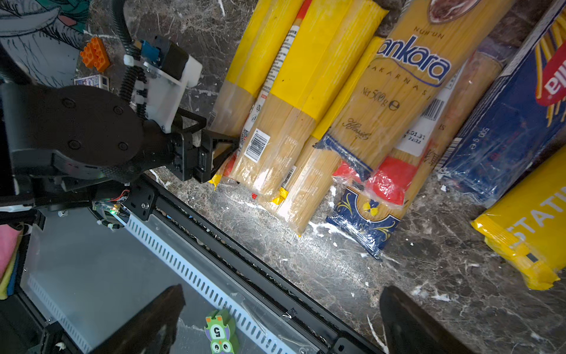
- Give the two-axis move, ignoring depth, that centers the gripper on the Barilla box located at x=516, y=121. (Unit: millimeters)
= 236 to the right, then 51 up
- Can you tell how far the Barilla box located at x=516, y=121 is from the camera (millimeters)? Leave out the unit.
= 197
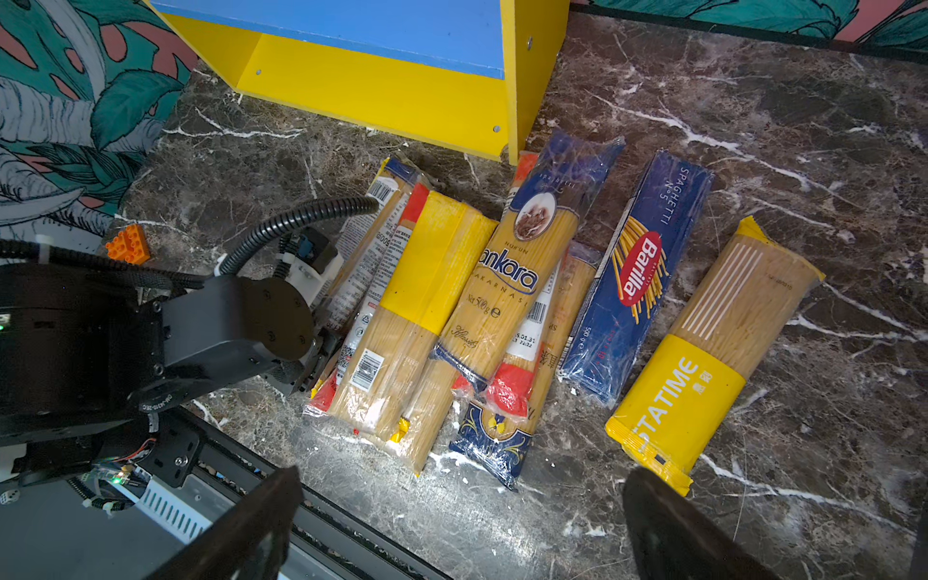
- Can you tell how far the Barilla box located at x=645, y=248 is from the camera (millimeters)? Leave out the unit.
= 348
